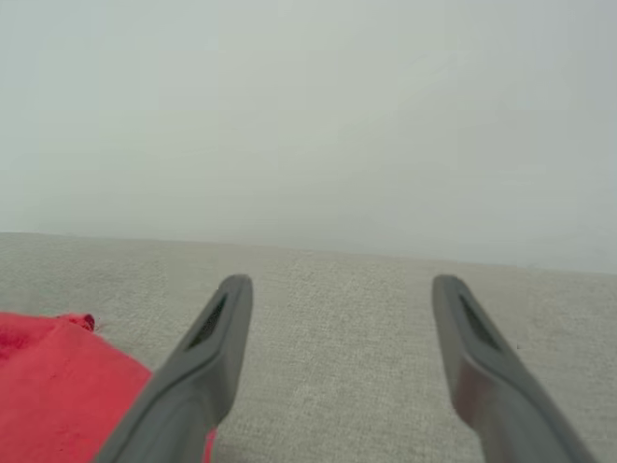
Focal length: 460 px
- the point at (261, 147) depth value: 59.7 centimetres
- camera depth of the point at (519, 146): 49.8 centimetres
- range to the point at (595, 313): 30.6 centimetres
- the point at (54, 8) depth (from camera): 61.2 centimetres
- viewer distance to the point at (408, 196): 56.0 centimetres
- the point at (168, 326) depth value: 33.0 centimetres
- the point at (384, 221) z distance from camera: 58.4 centimetres
